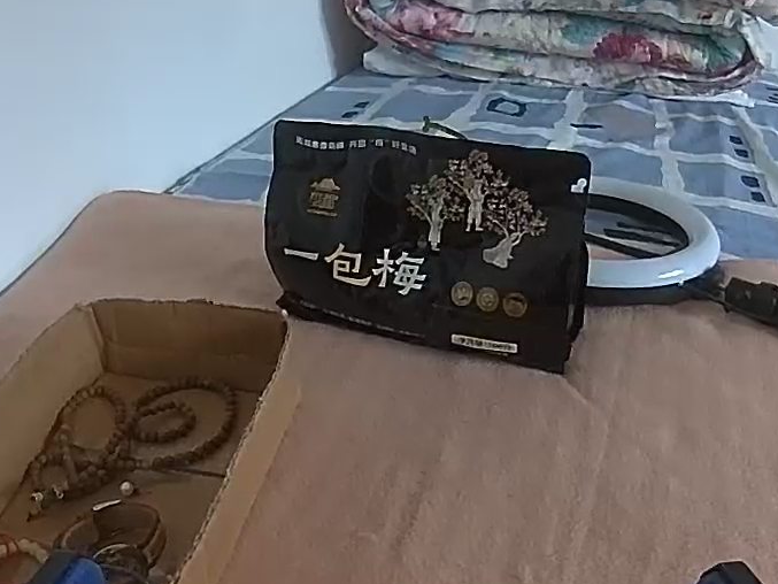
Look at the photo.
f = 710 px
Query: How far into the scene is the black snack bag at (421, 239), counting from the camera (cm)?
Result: 48.8 cm.
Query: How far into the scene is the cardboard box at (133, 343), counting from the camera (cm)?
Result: 47.7 cm.
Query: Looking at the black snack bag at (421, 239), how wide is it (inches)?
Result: 5.7 in.
